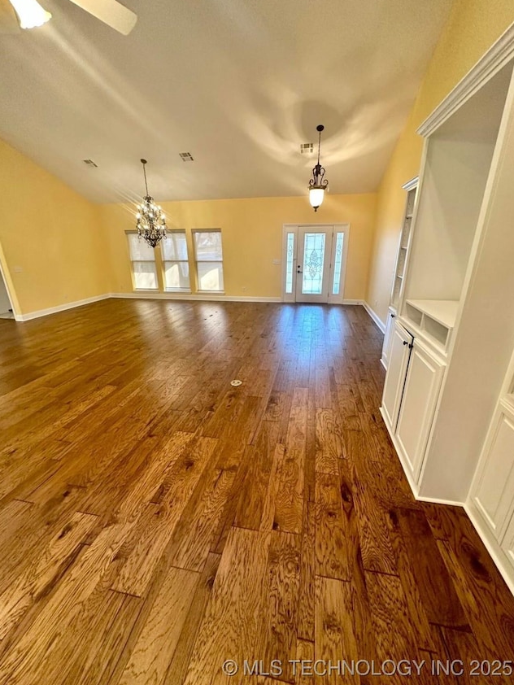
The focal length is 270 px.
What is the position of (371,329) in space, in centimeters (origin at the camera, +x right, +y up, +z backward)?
(217, 25, -515)

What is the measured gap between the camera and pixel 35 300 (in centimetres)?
610

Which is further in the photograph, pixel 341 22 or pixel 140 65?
pixel 140 65

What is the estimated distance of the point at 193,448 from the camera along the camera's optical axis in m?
2.12

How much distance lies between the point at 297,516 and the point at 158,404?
5.59 ft

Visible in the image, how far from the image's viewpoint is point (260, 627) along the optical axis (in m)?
1.11

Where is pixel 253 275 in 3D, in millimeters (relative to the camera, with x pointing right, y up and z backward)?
(-105, 1855, -7476)

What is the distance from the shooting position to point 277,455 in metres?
2.05

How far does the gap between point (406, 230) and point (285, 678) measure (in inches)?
153

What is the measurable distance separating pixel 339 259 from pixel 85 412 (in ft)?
20.9

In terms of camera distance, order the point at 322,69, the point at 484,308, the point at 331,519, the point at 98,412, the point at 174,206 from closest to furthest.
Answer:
the point at 484,308 → the point at 331,519 → the point at 98,412 → the point at 322,69 → the point at 174,206

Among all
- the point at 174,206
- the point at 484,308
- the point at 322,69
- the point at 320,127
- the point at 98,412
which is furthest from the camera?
the point at 174,206

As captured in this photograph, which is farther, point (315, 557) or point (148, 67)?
point (148, 67)

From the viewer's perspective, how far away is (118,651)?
1.05 m

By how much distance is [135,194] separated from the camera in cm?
692

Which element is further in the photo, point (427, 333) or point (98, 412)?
point (98, 412)

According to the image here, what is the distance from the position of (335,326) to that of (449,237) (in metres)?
3.39

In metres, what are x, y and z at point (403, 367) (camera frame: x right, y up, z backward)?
(1.12, -0.19, -2.06)

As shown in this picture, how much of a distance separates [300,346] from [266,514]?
9.55 feet

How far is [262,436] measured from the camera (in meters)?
2.25

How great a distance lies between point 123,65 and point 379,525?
5.42 m

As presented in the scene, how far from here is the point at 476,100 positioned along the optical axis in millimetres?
1358

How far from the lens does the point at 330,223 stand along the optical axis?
264 inches
